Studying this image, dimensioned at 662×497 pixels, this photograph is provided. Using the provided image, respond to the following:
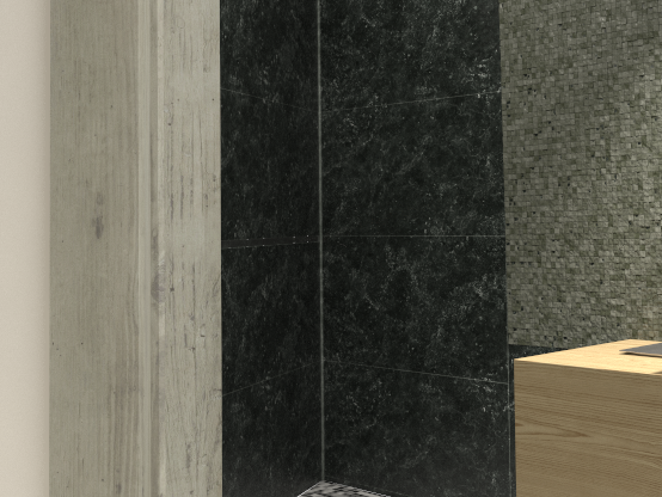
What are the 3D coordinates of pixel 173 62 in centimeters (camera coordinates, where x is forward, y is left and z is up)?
(129, 19, 23)

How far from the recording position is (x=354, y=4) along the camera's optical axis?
4469mm

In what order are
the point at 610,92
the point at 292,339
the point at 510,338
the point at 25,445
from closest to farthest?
1. the point at 25,445
2. the point at 610,92
3. the point at 510,338
4. the point at 292,339

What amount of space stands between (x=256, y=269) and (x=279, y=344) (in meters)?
0.37

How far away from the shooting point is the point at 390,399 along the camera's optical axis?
4379 mm

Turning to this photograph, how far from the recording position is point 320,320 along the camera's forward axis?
4.68 m

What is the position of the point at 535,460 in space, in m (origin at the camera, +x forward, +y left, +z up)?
(3.04, -0.59, -0.61)

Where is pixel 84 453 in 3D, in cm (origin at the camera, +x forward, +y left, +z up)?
(134, 30, -25)

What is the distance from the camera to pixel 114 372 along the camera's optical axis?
1308mm

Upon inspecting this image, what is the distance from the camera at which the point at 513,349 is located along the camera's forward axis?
3892 mm

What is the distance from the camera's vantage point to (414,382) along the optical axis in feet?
14.0

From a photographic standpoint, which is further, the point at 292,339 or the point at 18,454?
the point at 292,339

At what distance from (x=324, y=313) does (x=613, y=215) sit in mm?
1556

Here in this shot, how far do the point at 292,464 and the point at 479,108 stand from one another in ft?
5.41

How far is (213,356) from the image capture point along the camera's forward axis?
1.40 meters

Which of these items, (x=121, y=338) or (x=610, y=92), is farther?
(x=610, y=92)

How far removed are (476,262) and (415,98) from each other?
73 centimetres

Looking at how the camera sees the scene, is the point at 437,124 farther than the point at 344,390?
No

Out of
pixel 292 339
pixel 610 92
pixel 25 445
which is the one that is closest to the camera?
pixel 25 445

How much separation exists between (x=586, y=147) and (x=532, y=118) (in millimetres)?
260

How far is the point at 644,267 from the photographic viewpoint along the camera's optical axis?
11.4ft

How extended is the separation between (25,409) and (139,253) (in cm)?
29

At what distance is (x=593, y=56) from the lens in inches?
141
